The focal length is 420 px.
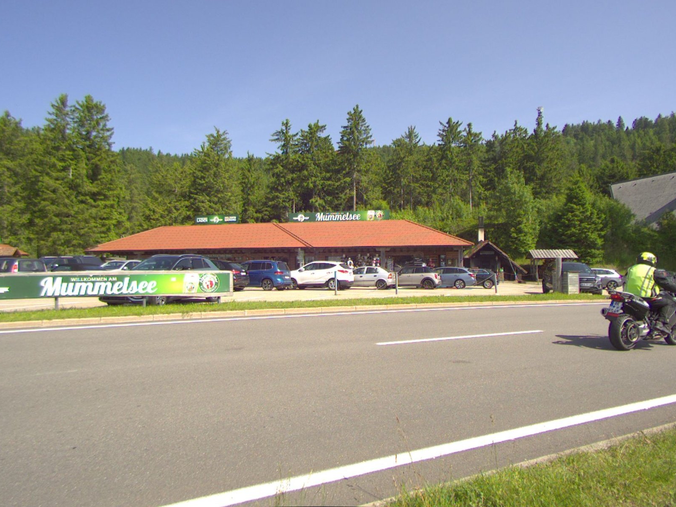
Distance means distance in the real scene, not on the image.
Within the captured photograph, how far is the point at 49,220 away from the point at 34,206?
5.76m

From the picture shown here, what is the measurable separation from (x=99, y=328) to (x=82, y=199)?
160 feet

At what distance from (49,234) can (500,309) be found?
49517mm

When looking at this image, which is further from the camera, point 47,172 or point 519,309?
point 47,172

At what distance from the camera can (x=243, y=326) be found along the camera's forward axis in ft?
27.5

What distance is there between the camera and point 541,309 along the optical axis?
12083mm

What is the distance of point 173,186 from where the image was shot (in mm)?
66334

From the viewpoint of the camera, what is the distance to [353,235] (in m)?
41.1

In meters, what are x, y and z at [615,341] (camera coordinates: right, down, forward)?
(4.91, 1.50, 7.54)

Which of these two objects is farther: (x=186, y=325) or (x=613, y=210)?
(x=613, y=210)

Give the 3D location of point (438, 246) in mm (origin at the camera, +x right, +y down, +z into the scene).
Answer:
(9610, -660, 40312)

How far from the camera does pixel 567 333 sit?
326 inches

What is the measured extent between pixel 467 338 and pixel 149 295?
7130 mm

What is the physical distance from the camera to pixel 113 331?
7.41 m

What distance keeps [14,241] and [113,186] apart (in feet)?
40.6

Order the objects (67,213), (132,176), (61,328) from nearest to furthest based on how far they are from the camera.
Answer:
1. (61,328)
2. (67,213)
3. (132,176)

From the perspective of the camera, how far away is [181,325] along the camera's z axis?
26.8ft

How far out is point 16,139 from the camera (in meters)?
49.4

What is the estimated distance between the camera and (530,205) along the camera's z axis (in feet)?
142

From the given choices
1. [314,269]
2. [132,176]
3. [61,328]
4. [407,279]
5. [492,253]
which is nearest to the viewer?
[61,328]

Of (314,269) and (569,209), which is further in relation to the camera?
(569,209)

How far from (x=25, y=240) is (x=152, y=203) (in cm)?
1828

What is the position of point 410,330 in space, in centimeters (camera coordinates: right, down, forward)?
(141, 144, 817)
